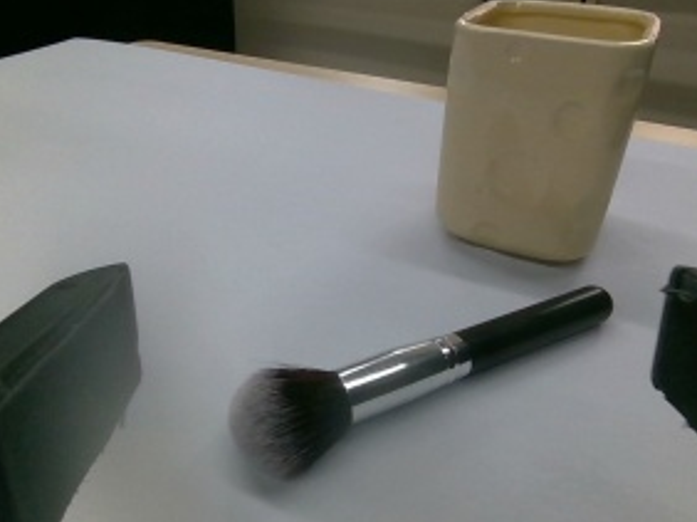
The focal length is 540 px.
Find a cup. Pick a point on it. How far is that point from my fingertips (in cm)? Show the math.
Where the fingertips would meet: pixel (387, 277), depth ≈ 11.2 cm
Cup: pixel (552, 58), depth ≈ 21.4 cm
Forward = object depth − fingertip depth = 21.4 − 11.2 = 10.2 cm
Right of the fingertips ≈ 7.4 cm
Down from the fingertips ≈ -8.2 cm
Total distance = √(forward² + right² + down²) = √(10.2² + 7.4² + (-8.2)²) = 15.0 cm
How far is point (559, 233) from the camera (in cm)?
25.2
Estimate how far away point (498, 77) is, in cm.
22.8
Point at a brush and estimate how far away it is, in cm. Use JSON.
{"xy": [297, 406], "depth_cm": 17.0}
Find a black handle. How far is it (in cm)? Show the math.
Location: (540, 325)
Edges: (530, 308), (544, 345)
Apparent span = √((544 − 530)² + (345 − 308)²) = 40 px
Actual span ≈ 1.5 cm
Depth = focal length × actual span / apparent span = 540 × 1.5 / 40 = 20.2 cm
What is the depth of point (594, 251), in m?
0.280
